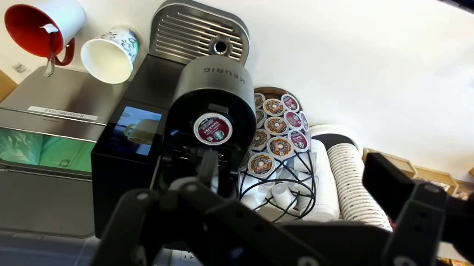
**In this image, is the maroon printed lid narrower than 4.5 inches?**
yes

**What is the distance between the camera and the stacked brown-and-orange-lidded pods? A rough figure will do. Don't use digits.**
twenty inches

